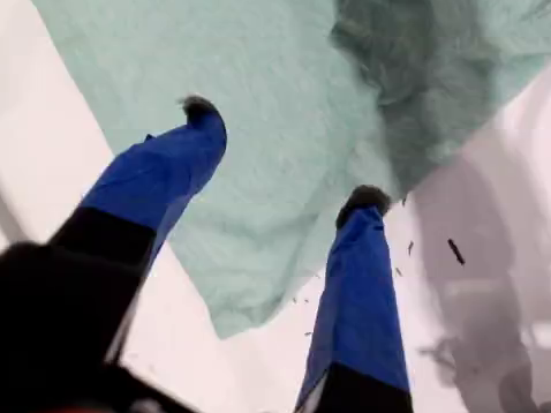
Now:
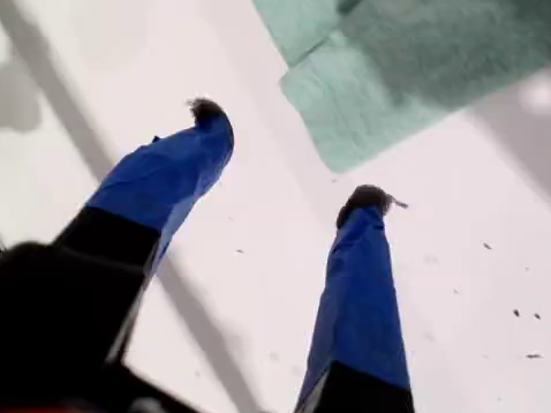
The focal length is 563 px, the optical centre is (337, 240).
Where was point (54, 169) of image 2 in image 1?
out of view
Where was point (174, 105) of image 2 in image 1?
[43, 133]
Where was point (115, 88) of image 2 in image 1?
out of view
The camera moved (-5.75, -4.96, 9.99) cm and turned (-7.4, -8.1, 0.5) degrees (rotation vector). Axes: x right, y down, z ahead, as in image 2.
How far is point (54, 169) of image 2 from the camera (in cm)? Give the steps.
Match in image 1: out of view, so can't triangulate
Depth by eye ~ 36.6 cm
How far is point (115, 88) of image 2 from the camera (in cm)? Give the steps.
Match in image 1: out of view, so can't triangulate
Depth by eye ~ 30.1 cm
